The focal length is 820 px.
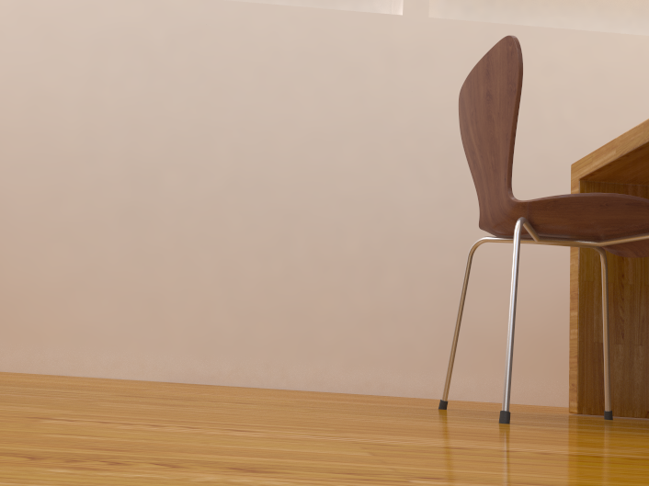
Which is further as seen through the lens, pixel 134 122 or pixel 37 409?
pixel 134 122

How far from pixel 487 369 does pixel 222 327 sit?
2.66 ft

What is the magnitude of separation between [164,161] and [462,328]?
3.44ft

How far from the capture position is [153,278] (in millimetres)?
2432

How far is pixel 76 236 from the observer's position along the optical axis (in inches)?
95.5

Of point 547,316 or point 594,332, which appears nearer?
point 594,332

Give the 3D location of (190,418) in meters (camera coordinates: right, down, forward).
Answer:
(-0.16, 0.21, 0.98)

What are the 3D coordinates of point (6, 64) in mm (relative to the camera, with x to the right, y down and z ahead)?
(-985, -553, 2480)

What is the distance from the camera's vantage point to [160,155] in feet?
8.16

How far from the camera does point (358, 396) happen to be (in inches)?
88.3

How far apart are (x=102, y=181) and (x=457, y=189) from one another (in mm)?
1098

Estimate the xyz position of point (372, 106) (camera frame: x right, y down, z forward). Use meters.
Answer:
(0.15, -0.43, 2.58)

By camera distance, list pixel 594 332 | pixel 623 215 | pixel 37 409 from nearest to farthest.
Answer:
pixel 37 409
pixel 623 215
pixel 594 332

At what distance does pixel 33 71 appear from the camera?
2485mm

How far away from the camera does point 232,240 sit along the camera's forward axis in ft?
8.12

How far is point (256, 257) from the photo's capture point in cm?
247

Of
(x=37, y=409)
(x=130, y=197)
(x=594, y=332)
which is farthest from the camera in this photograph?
(x=130, y=197)

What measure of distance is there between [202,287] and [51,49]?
0.89m

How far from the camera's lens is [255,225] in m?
2.49

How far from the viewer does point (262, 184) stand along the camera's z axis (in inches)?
98.7

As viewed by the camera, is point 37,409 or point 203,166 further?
point 203,166

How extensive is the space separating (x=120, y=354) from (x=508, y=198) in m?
1.34

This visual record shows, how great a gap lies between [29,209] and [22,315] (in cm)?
32
